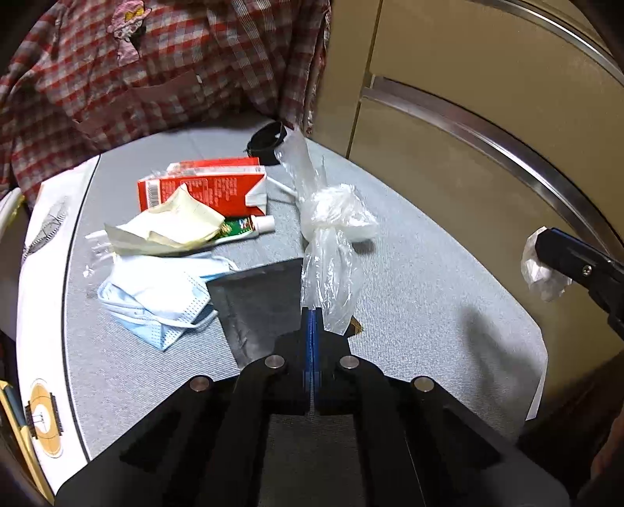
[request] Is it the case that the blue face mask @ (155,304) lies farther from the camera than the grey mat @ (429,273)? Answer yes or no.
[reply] no
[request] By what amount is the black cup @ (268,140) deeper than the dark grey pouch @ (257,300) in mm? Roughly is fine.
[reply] 163 millimeters
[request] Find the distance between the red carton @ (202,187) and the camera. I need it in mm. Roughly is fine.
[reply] 182 millimeters
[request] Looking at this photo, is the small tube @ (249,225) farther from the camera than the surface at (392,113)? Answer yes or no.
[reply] no
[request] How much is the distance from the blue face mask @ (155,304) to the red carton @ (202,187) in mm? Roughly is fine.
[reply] 105 millimeters
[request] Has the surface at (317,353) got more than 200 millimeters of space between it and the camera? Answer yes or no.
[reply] no
